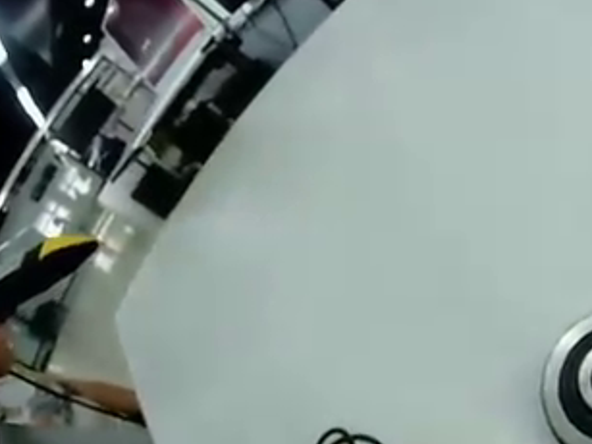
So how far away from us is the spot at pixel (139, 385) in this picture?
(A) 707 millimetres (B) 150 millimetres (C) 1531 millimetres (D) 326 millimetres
D
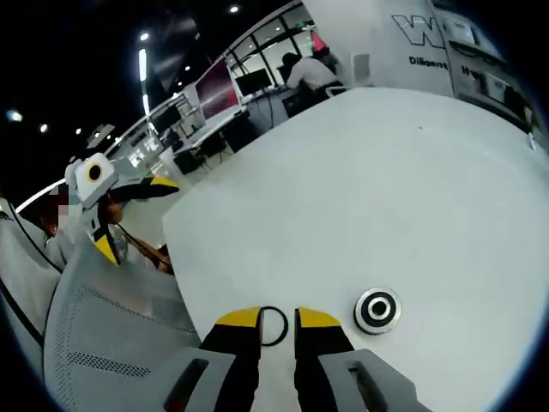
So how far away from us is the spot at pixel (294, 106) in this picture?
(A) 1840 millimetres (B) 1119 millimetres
A
